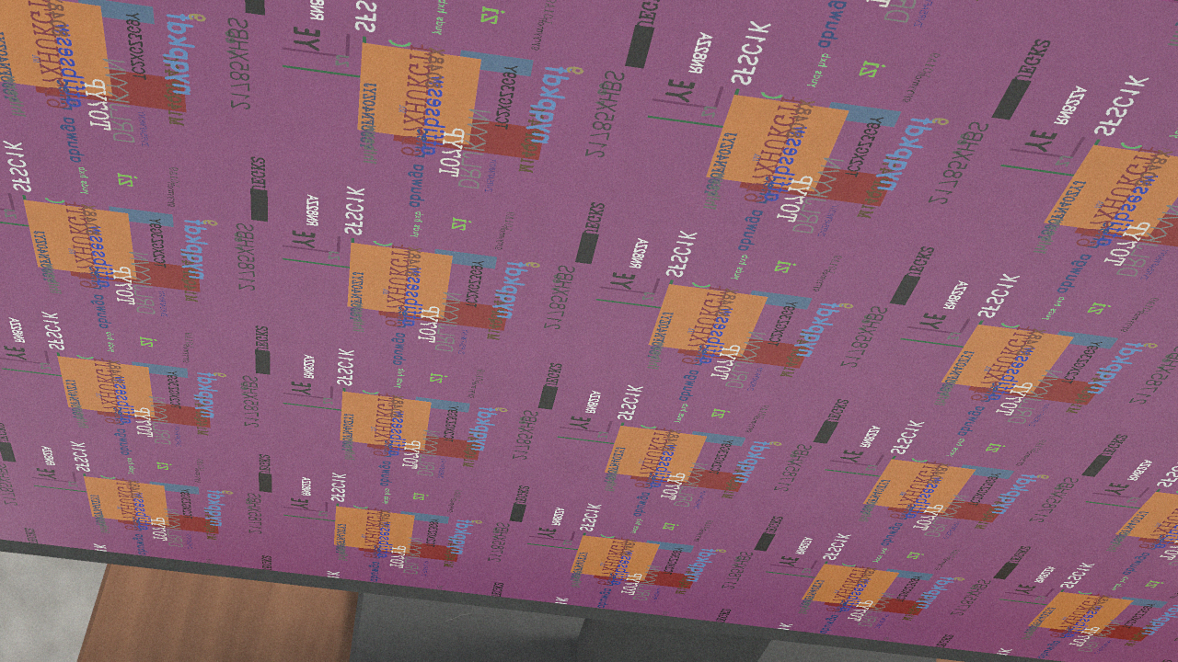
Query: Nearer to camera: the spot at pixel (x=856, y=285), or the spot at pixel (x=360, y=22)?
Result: The spot at pixel (x=360, y=22).
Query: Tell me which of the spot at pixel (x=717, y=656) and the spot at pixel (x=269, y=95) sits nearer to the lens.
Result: The spot at pixel (x=269, y=95).
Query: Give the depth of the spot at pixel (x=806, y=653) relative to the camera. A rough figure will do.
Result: Around 712mm.
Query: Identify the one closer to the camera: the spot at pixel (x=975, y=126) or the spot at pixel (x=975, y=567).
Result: The spot at pixel (x=975, y=126).
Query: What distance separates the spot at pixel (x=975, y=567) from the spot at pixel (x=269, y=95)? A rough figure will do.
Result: Around 267mm.
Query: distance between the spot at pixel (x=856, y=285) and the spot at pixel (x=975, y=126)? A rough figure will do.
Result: Around 61mm.
